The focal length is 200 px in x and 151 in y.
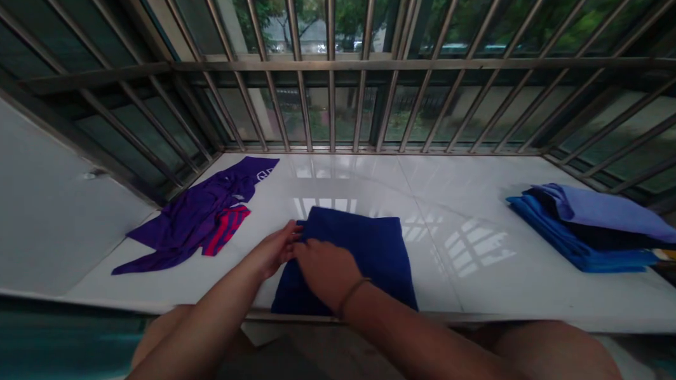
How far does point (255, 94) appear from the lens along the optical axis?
6.054ft

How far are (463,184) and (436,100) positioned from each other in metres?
0.58

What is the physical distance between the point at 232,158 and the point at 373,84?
692mm

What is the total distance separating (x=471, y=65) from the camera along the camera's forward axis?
21.15 inches

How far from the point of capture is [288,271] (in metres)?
0.46

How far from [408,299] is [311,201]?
36.17 inches

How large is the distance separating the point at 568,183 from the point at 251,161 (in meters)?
1.23

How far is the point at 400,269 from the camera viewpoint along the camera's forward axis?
0.46 meters

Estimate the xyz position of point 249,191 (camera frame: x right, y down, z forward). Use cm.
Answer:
(-29.8, 0.5, 65.5)

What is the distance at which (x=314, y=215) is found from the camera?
504mm

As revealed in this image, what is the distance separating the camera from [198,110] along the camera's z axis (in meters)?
0.69

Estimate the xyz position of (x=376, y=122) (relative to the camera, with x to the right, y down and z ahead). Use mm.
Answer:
(163, -377, 802)

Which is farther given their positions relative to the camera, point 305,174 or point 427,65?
point 305,174

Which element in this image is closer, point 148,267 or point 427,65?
point 148,267

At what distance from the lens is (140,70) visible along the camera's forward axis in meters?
0.46

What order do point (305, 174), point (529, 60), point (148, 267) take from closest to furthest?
point (148, 267), point (529, 60), point (305, 174)

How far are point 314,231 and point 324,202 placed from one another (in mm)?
785

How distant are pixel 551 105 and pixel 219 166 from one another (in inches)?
50.60

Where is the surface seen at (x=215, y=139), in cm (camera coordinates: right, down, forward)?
(-53.4, -29.2, 81.7)

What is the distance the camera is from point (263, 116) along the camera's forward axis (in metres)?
2.17

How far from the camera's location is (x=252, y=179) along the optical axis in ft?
2.33

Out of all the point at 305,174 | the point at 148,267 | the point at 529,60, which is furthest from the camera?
the point at 305,174

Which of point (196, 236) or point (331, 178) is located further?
point (331, 178)
